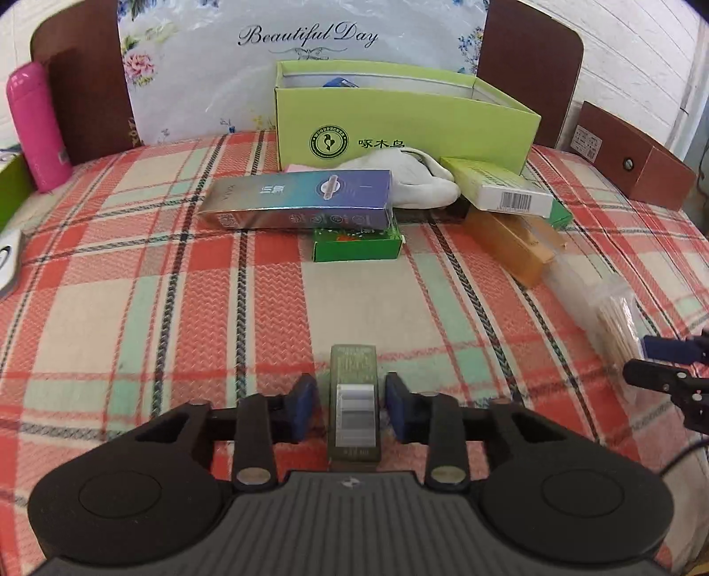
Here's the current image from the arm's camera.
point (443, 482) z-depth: 59 mm
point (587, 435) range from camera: 154 mm
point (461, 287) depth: 224 mm
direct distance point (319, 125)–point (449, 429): 270 mm
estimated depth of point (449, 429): 77 mm
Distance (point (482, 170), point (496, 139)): 74 mm
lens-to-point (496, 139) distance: 295 mm
